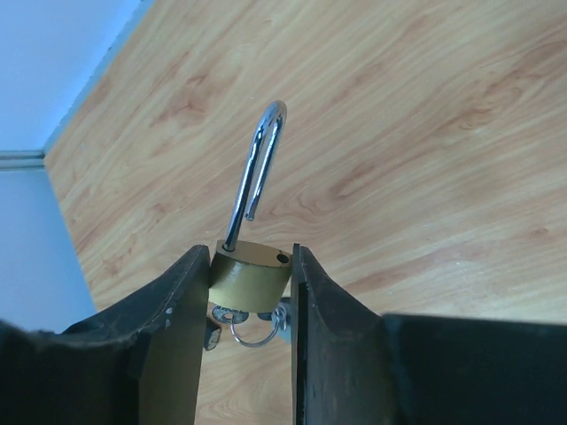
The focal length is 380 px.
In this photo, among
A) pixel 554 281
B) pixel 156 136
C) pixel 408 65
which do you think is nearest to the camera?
pixel 554 281

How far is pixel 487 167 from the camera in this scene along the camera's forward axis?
310mm

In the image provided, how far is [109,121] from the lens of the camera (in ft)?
1.931

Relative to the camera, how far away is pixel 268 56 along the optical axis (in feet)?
1.335

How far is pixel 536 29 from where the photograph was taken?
281mm

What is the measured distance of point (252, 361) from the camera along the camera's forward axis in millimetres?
486

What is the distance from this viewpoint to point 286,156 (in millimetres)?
412

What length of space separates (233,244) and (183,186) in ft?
1.258

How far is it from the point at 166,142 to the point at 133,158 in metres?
0.082

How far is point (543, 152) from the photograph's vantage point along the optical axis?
288mm

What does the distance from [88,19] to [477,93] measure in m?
0.508

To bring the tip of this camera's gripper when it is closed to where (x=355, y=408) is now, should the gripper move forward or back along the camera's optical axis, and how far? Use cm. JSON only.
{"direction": "back", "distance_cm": 9.8}

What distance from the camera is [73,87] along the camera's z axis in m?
0.632

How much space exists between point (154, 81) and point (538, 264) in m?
0.484

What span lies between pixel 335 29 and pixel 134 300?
1.138 feet

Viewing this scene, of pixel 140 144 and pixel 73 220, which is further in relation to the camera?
pixel 73 220

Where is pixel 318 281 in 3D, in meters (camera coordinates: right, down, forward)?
(0.009, 0.019, 0.104)

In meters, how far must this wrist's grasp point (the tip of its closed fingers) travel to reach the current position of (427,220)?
0.239

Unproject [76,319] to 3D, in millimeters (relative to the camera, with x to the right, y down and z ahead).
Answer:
(-403, 208, 713)

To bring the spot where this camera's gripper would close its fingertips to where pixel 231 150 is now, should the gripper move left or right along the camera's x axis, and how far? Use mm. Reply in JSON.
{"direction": "left", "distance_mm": 47}

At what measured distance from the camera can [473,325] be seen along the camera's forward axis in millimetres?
35

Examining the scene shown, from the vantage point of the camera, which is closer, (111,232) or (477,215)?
(477,215)

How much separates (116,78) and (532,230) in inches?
22.09

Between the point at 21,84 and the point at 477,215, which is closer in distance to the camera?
the point at 477,215

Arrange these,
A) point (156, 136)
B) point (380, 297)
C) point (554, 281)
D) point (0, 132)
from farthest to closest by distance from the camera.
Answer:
point (0, 132) > point (156, 136) > point (380, 297) > point (554, 281)

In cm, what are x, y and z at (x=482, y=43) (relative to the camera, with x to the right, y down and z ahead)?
(15.3, -13.0, 30.0)

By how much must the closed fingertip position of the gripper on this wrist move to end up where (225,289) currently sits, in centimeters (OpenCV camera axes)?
(-0.7, 1.3, -0.3)
